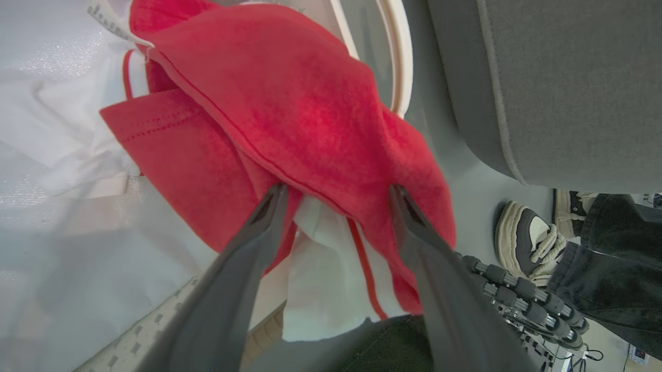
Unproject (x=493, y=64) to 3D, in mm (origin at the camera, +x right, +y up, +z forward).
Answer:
(175, 122, 268)

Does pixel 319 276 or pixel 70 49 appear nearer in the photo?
pixel 319 276

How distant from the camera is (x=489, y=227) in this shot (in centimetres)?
54.2

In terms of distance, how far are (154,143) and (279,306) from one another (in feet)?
0.346

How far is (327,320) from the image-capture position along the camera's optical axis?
0.115m

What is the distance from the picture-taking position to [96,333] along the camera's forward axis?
0.152 meters

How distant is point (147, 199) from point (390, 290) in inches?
6.90

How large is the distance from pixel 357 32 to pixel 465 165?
1.329 ft

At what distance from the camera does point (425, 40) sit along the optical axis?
37.0cm

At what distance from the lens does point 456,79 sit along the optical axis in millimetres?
330

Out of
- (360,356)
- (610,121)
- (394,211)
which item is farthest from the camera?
(360,356)

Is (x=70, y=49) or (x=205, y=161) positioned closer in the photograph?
(x=205, y=161)

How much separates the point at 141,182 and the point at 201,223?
9.0 cm

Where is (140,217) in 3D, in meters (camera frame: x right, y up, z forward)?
(-0.135, -0.028, 0.175)

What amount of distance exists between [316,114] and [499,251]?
0.613 metres

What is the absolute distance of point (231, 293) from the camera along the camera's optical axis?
0.064 meters

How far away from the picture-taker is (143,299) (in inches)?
6.68

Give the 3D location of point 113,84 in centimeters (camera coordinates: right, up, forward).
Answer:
(-14.6, 6.2, 16.3)

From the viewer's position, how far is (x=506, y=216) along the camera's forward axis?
525 mm

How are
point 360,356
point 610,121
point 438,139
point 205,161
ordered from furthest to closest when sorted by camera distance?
1. point 438,139
2. point 360,356
3. point 610,121
4. point 205,161

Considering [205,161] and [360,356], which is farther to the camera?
[360,356]

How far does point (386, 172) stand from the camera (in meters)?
0.105

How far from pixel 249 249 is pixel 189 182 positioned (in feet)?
0.224
